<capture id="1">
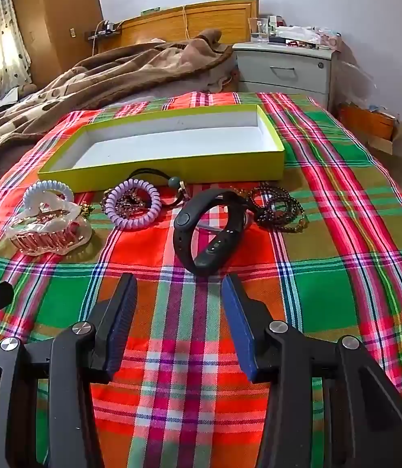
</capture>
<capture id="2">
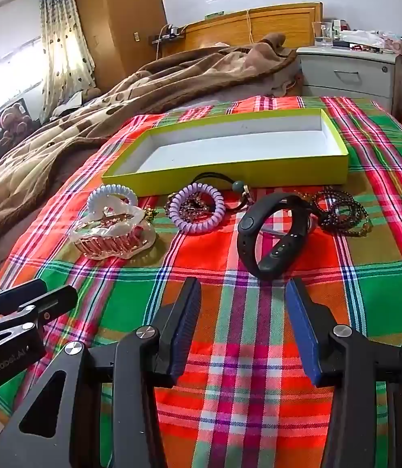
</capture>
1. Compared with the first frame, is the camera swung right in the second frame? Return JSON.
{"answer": "no"}
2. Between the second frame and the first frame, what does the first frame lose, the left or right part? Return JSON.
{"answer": "left"}
